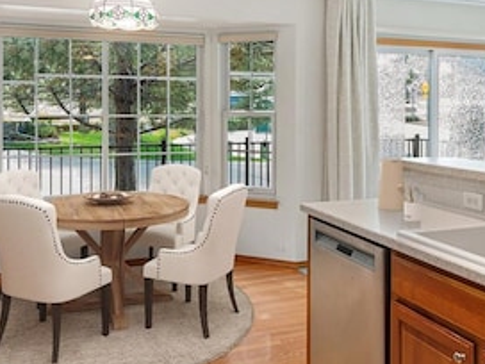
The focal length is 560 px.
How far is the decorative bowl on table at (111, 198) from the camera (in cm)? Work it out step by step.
Edges: (86, 198), (130, 198)
Actual size ≈ 31.6 cm
Size in pixels = 130 − 86 = 44 px
Depth = focal length × actual size ÷ size in pixels = 560 × 31.6 ÷ 44 = 402.2 cm
